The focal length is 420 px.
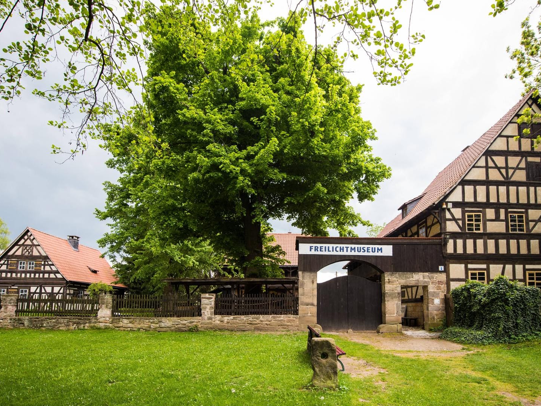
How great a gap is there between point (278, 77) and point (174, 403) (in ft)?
48.7

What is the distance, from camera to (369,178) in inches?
727

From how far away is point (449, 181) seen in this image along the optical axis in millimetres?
20438

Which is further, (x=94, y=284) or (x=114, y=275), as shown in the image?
(x=114, y=275)

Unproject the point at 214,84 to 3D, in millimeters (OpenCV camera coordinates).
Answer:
(-2270, -4888, 17413)

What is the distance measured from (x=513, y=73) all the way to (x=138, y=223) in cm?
2083

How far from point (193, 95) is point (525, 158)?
50.7 feet

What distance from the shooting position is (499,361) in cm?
1032

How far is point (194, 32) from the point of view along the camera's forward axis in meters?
8.34

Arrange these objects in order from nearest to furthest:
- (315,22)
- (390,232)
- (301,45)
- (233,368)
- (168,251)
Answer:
1. (315,22)
2. (233,368)
3. (301,45)
4. (168,251)
5. (390,232)

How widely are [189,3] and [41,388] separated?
7.10 m

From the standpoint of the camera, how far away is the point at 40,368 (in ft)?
29.7

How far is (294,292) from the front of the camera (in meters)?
17.8

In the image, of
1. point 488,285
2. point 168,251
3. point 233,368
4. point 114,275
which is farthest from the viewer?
point 114,275

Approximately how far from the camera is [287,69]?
17.7 meters

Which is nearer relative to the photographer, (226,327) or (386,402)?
(386,402)

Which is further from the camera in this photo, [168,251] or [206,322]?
[168,251]

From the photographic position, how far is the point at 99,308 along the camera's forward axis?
1745 cm

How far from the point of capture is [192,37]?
8.71 m

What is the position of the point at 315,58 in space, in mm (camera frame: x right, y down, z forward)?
(686, -2175, 6276)

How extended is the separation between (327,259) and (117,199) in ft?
50.1

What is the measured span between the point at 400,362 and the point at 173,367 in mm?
5348

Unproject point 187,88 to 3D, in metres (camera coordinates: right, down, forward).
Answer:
(-3.60, -5.00, 18.55)
